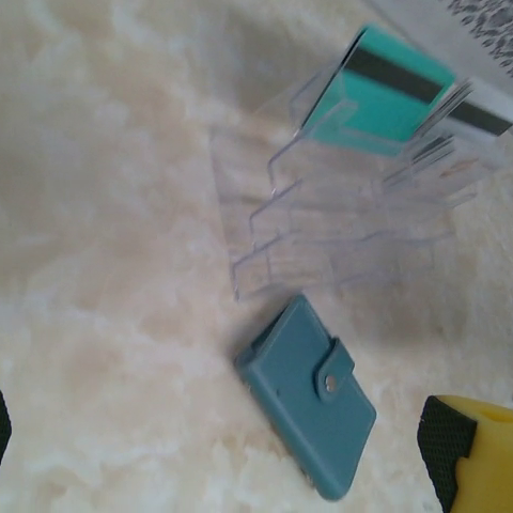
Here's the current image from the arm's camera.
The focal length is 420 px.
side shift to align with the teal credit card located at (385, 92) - 0.089 m to the right.
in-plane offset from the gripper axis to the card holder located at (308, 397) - 0.057 m to the right, 0.110 m down.
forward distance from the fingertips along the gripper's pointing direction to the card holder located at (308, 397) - 0.119 m.
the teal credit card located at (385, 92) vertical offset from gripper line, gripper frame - 0.055 m up.
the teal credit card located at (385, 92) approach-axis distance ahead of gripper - 0.164 m.
